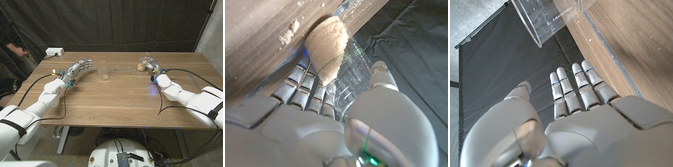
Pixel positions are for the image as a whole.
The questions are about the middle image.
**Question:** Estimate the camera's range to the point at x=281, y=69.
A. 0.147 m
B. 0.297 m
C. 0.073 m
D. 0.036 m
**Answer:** A.

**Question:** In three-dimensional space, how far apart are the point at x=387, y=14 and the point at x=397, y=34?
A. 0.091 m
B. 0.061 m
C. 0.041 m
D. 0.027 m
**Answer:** A.

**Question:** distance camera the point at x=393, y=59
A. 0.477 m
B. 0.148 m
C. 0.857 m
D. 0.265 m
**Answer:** A.

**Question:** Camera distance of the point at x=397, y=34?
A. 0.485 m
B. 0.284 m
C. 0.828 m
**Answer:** A.

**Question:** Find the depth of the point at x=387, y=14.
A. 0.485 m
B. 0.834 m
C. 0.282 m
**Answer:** A.

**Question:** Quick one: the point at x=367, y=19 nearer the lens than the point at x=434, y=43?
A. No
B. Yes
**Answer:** B.

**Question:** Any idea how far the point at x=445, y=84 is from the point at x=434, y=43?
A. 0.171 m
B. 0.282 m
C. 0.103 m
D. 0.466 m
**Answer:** A.

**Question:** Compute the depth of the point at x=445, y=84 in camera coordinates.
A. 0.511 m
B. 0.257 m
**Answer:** A.

